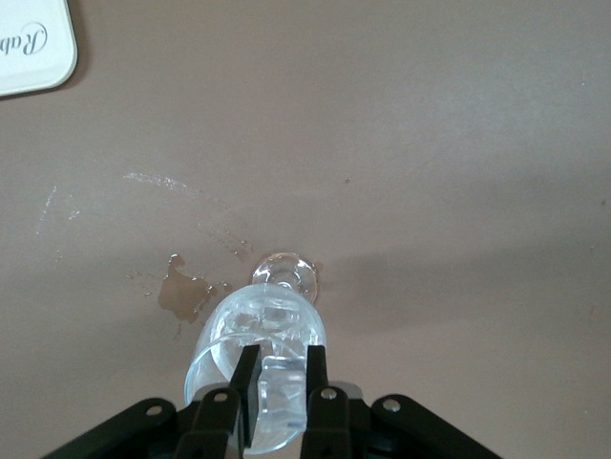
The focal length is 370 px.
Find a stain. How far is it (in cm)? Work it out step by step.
Pixel: (186, 295)
Opposite edges: (165, 277), (202, 306)
Span in pixels = sqrt((202 - 165)^2 + (306 - 277)^2) = 47 px
Physical span ≈ 4.7 cm
Distance = focal length * physical span / span in pixels = 370 * 4.7 / 47 = 37.0 cm
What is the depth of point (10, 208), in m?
0.370
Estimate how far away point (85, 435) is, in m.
0.098
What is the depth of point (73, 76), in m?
0.352
